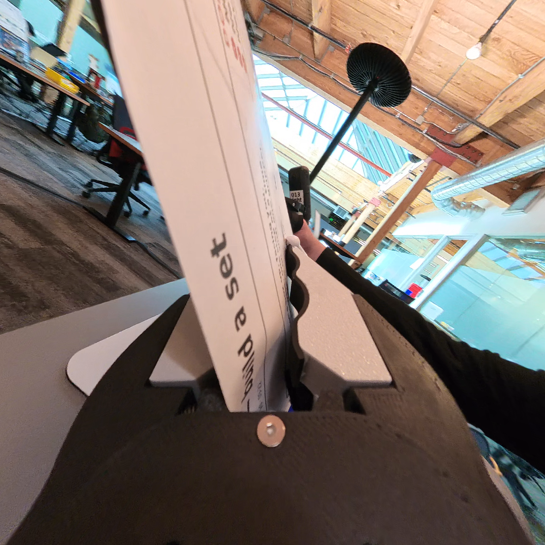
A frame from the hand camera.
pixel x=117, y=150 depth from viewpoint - 2.25 m
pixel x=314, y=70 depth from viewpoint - 3.75 m
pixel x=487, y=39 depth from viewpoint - 2.29 m
